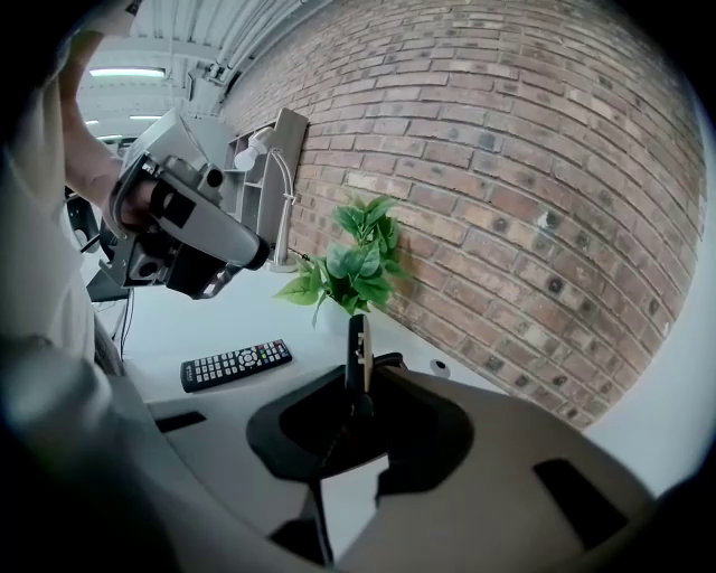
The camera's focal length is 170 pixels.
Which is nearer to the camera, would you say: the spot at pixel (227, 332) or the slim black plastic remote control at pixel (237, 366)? the slim black plastic remote control at pixel (237, 366)
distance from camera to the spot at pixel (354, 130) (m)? about 0.444 metres
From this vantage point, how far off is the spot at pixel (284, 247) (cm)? about 56.3 centimetres
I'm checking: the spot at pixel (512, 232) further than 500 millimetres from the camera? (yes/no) no
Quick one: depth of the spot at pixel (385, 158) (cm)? about 41.2 centimetres
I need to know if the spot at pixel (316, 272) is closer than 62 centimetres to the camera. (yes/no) yes
